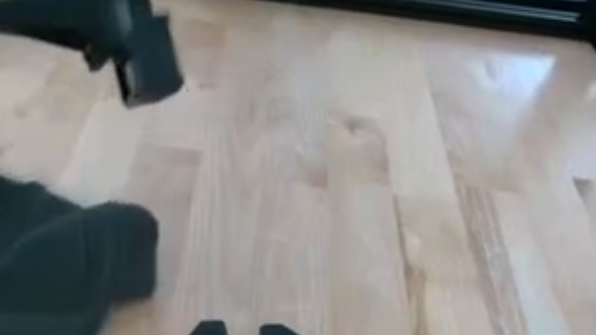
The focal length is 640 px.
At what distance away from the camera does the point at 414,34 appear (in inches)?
27.48

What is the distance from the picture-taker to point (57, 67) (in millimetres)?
535

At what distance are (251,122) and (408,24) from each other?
26.8cm

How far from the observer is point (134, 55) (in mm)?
258

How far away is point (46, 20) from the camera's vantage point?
253 millimetres

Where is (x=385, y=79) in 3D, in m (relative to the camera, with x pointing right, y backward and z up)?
(0.075, -0.612, 0.078)

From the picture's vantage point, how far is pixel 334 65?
617mm

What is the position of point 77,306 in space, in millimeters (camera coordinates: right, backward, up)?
(-117, -319, -74)

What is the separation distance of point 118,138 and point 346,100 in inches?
8.01

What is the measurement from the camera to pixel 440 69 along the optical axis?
646 millimetres

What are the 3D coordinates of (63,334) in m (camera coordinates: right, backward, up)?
(-0.121, -0.309, -0.086)

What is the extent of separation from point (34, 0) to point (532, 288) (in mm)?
339

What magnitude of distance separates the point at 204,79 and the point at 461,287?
278 millimetres

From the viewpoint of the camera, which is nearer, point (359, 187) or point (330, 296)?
point (330, 296)

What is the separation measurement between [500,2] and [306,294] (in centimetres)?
50.4

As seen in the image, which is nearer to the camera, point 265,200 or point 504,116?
point 265,200

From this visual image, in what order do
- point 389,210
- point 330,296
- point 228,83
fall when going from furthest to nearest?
point 228,83
point 389,210
point 330,296

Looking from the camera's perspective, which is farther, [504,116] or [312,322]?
[504,116]

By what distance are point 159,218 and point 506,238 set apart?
23.6cm

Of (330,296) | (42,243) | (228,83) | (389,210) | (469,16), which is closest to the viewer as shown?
(42,243)

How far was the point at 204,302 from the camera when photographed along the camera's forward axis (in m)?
0.363

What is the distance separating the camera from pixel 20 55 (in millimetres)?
539

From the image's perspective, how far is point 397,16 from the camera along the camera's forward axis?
2.380ft
